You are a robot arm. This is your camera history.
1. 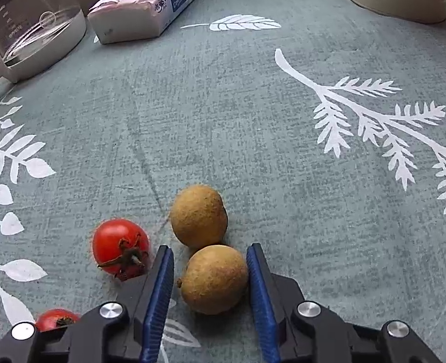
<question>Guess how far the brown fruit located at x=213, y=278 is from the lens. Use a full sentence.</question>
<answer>The brown fruit located at x=213, y=278 lies at roughly 0.104 m from the camera.</answer>
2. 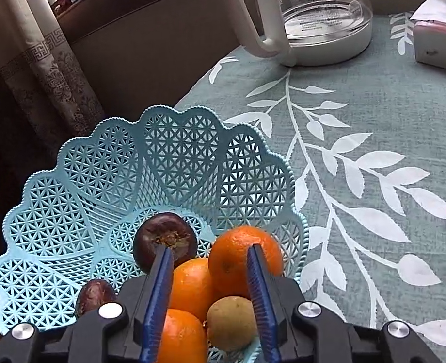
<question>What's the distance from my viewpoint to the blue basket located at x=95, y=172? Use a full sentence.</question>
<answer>From where the picture was taken, the blue basket located at x=95, y=172 is about 0.239 m away.</answer>
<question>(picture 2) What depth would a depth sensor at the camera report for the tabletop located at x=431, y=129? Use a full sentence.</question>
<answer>The camera depth at the tabletop located at x=431, y=129 is 0.199 m.</answer>
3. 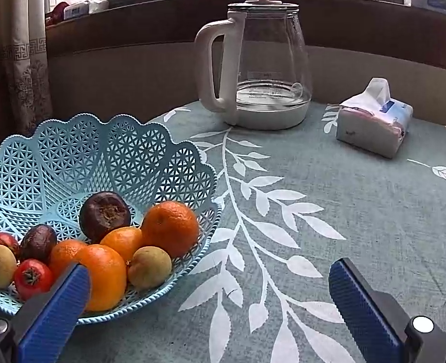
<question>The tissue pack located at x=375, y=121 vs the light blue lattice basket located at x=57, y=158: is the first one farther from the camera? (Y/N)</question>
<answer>Y.</answer>
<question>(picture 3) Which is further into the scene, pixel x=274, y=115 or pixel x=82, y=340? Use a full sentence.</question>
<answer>From the camera's viewpoint, the farther of pixel x=274, y=115 and pixel x=82, y=340 is pixel x=274, y=115.</answer>
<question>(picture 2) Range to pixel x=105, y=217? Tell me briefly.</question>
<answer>Pixel x=105, y=217 has a depth from the camera of 0.237 m.</answer>
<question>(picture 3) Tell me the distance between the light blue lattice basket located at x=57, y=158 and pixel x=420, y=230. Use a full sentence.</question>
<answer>Measured in 3D, the distance from the light blue lattice basket located at x=57, y=158 to pixel x=420, y=230 is 0.362 m.</answer>
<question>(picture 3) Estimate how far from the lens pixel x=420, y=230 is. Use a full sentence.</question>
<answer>Relative to the camera, pixel x=420, y=230 sits at a depth of 0.236 m.</answer>
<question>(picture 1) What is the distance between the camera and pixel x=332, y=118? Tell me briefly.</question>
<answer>Pixel x=332, y=118 appears at a camera distance of 0.166 m.</answer>
